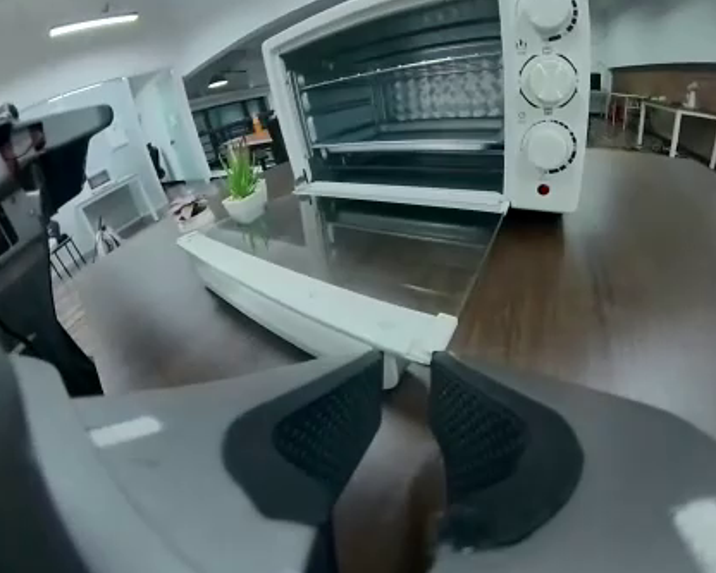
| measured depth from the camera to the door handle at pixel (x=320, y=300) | 15.7 centimeters |
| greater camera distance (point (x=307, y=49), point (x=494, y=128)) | point (x=494, y=128) |
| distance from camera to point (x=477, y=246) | 22.9 centimeters |
